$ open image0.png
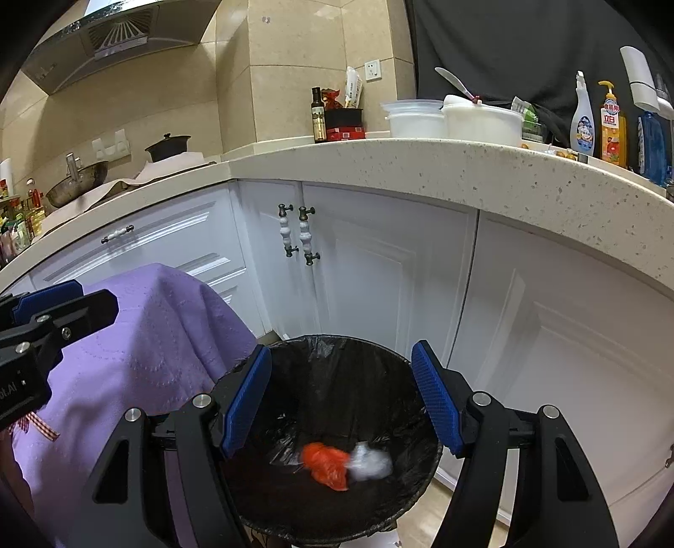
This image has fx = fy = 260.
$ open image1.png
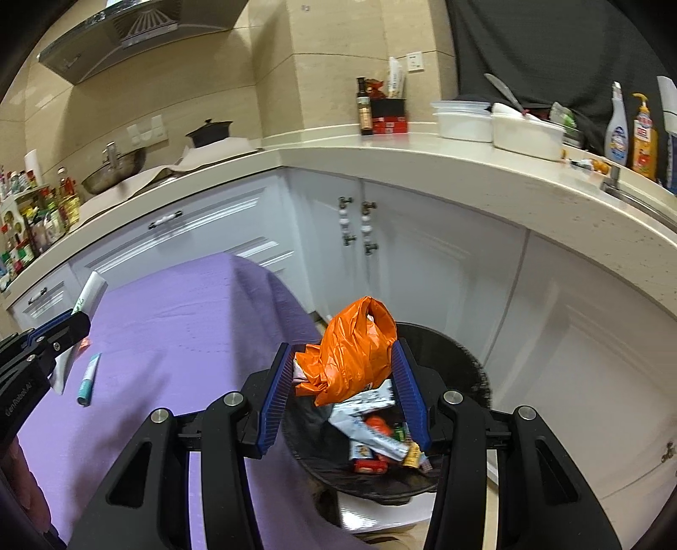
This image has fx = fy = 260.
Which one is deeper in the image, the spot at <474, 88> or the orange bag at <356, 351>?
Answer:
The spot at <474, 88>
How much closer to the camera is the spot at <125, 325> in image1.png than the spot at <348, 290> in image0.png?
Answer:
8.4 inches
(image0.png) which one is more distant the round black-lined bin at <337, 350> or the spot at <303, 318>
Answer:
The spot at <303, 318>
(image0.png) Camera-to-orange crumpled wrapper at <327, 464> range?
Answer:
11.6 inches
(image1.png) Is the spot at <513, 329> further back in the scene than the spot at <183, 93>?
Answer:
No
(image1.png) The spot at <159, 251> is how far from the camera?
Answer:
26.0 inches
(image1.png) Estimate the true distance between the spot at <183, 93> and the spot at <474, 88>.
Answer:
50.6 inches
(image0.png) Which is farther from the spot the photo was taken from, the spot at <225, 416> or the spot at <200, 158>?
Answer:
The spot at <200, 158>
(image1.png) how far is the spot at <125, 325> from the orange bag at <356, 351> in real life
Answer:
13.6 inches
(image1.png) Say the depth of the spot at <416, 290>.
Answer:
19.8 inches
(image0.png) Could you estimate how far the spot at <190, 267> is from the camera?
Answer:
29.4 inches
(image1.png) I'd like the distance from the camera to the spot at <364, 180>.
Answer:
19.3 inches
